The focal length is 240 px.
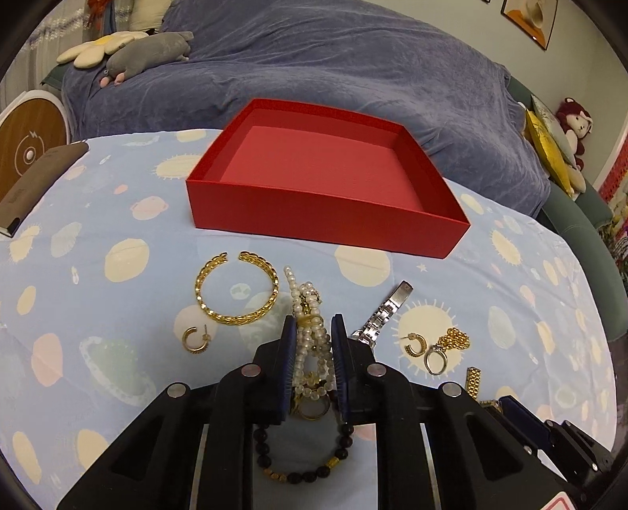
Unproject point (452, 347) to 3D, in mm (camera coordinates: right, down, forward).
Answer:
(113, 74, 166)

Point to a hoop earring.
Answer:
[195, 340]

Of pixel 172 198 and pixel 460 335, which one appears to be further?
pixel 172 198

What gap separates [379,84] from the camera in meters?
0.780

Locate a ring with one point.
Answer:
(313, 409)

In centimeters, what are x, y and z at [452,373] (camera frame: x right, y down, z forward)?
(10.7, 9.1, 15.2)

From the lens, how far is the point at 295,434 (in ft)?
0.368

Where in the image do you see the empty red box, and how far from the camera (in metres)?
[327,219], 0.187 metres

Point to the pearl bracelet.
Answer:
(305, 298)

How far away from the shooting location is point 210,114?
64.2cm

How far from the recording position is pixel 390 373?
0.244ft

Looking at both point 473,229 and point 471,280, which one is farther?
point 473,229

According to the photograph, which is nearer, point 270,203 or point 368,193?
point 270,203

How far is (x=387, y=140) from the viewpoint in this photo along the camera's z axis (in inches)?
13.81

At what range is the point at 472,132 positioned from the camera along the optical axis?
28.07 inches

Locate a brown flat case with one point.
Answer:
(33, 183)

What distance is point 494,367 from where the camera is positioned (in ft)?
0.517

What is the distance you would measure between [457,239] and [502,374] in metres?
0.136

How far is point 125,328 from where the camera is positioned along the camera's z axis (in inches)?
4.99

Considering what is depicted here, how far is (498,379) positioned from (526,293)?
0.495 ft

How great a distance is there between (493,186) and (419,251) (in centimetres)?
84.6

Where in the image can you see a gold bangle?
[236, 290]

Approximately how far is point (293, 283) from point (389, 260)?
0.104 meters
